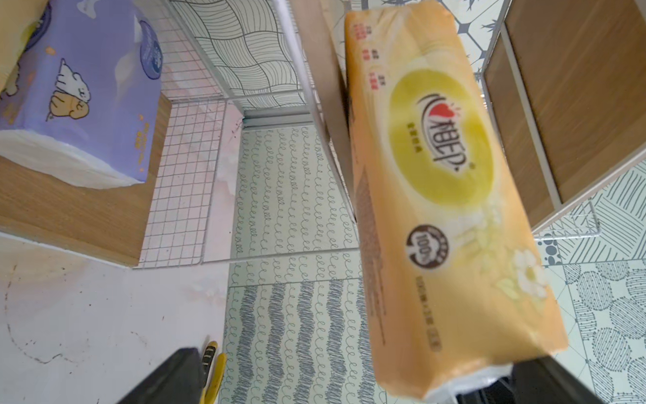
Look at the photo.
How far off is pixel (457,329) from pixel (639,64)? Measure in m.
approximately 0.186 metres

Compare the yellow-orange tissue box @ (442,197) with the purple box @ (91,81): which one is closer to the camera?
the yellow-orange tissue box

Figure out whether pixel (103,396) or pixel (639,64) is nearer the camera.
pixel (639,64)

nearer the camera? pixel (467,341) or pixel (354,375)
pixel (467,341)

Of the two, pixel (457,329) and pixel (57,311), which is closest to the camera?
pixel (457,329)

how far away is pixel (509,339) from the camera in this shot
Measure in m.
approximately 0.071 metres

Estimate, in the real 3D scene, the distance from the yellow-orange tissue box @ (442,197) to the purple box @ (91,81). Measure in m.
approximately 0.253 metres

